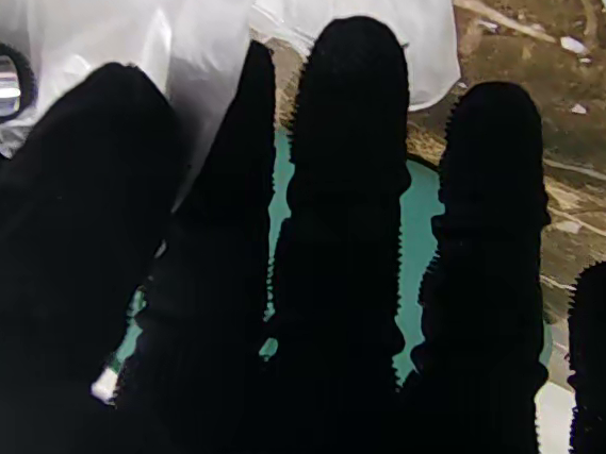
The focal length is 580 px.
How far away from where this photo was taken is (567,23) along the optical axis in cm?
14.3

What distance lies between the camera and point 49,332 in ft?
0.203

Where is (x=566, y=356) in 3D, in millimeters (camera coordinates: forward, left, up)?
(432, -189, -93)

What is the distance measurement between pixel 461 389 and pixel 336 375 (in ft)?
0.084

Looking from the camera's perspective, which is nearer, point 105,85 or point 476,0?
point 105,85

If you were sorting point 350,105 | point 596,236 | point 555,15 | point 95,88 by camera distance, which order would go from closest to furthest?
1. point 95,88
2. point 350,105
3. point 555,15
4. point 596,236

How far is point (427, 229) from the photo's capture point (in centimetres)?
24.8

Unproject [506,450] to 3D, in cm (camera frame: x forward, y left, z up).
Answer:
(11.0, -3.7, -4.1)

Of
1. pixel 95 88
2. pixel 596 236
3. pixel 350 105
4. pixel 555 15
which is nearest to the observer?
pixel 95 88

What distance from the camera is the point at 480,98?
123mm

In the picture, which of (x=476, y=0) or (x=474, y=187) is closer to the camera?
(x=474, y=187)

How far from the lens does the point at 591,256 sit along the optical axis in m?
0.254

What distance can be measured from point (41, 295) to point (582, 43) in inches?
5.53

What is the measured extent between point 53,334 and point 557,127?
0.167m

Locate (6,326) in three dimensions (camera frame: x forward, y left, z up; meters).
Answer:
(0.060, 0.031, -0.010)

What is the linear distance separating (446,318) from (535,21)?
8.3cm

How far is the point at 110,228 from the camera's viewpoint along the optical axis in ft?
0.233

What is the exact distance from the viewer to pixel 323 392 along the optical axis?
106 mm

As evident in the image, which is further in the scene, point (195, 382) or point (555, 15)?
point (555, 15)

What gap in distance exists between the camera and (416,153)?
0.256m

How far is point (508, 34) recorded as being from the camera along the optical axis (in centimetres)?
15.8
